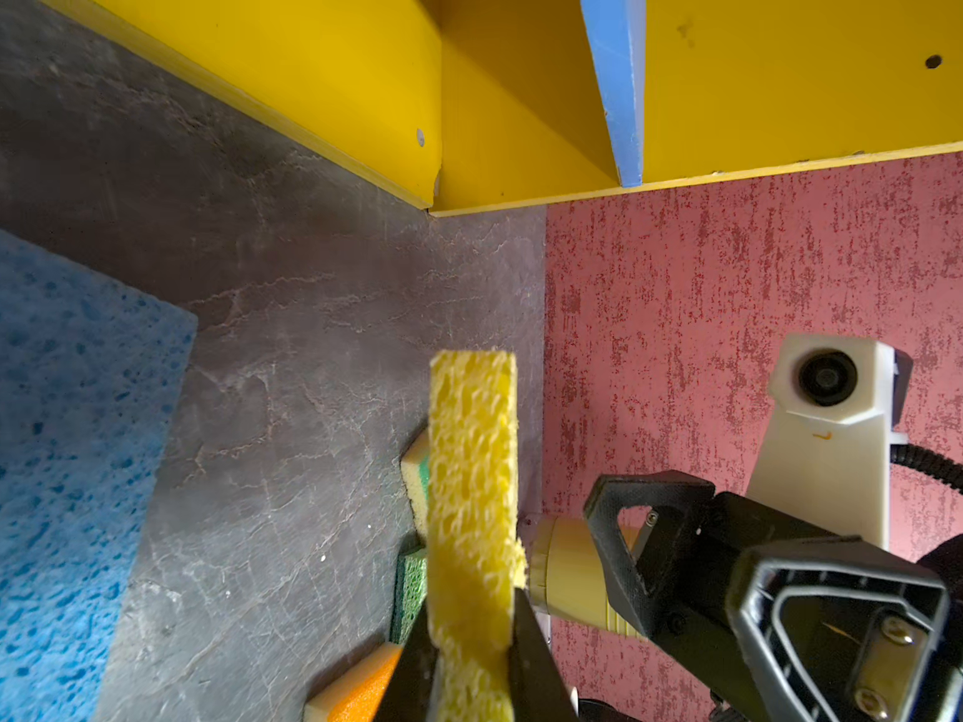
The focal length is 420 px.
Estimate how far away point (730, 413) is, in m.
0.61
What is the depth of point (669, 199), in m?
0.62
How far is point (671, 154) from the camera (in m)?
0.24
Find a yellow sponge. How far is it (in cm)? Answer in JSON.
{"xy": [473, 548], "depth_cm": 7.2}
